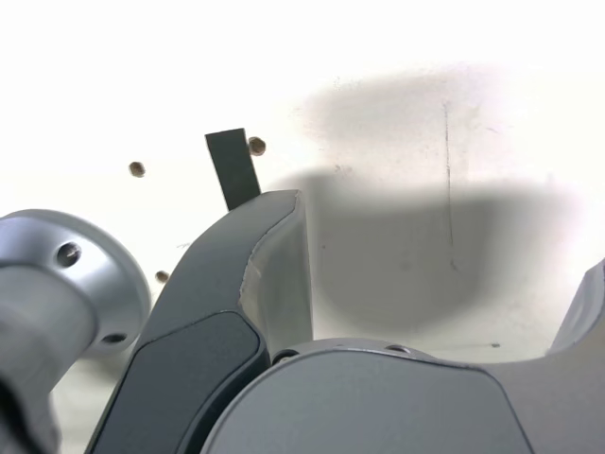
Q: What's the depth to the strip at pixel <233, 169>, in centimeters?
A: About 18.5 cm.
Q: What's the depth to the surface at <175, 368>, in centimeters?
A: About 6.7 cm.
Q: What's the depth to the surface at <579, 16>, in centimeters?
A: About 14.3 cm.
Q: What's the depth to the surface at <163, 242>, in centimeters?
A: About 20.9 cm.
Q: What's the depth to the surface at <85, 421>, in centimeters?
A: About 29.7 cm.
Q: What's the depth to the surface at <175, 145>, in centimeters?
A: About 18.2 cm.
